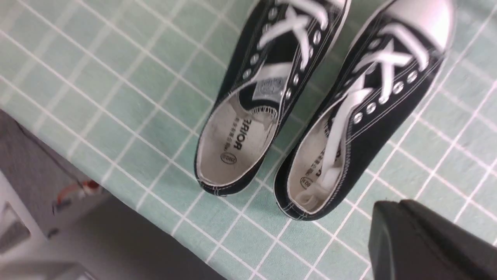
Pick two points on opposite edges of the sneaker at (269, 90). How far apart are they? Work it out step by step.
Physical span ≈ 7.4 cm
Edges: (229, 66), (293, 104)
Apparent span = √((293 - 229)² + (104 - 66)²) = 74 px
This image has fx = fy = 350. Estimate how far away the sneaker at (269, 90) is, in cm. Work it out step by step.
Depth = focal length × physical span / apparent span = 350 × 7.4 / 74 = 35.0 cm
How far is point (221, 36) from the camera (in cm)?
39.3
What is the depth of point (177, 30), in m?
0.395
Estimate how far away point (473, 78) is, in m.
0.384
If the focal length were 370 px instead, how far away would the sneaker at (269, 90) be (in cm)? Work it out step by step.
Depth = focal length × physical span / apparent span = 370 × 7.4 / 74 = 37.0 cm
